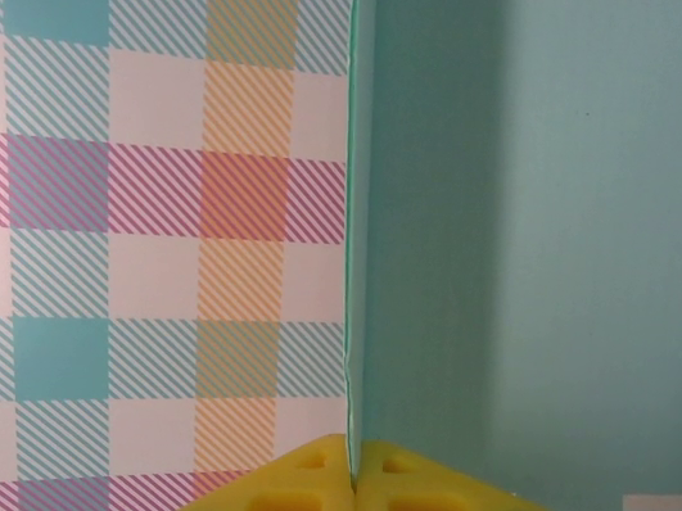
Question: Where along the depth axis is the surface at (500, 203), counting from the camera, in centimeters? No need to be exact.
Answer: Looks like 12 cm.

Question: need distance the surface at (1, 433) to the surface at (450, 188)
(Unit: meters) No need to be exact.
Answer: The distance is about 0.58 m.

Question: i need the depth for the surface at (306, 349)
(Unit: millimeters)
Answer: Roughly 560 mm from the viewpoint.

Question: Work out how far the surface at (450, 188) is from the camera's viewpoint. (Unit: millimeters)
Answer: I'd say 114 mm.

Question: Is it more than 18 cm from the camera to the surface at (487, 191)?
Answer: No.

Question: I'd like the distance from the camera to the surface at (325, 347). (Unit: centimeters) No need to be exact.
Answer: 56 cm, roughly.

